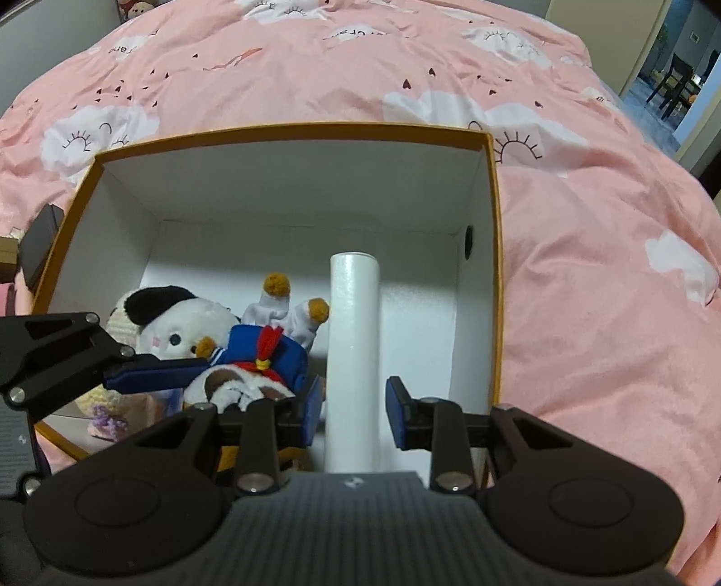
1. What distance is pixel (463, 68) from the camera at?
The distance from the camera to pixel (463, 68) is 47.0 cm.
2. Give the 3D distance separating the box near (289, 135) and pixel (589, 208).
The box near (289, 135) and pixel (589, 208) are 25.6 cm apart.
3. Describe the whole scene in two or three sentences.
A white open box with a gold-brown rim sits on pink bedding printed with white clouds and small hearts. Inside it are several plush toys on the left and a white cylinder near the middle. Black gripper parts with dark blue tips reach in from the bottom and left, and a doorway shows dark chairs in another room at the upper right.
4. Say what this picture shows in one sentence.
A black gripper with blue tips is positioned over a white box holding plush toys and a white cylinder, set on pink cloud-patterned bedding.
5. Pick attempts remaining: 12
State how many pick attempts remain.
There are 12 pick attempts remaining.
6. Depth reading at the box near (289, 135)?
The box near (289, 135) has a depth from the camera of 18.2 cm.
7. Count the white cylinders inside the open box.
There is one white cylinder in the box.
